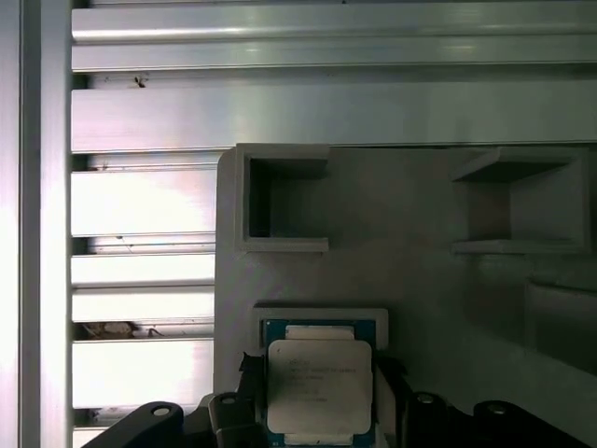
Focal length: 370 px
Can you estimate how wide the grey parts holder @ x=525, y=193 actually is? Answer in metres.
0.047
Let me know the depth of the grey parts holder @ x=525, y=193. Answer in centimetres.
15.7
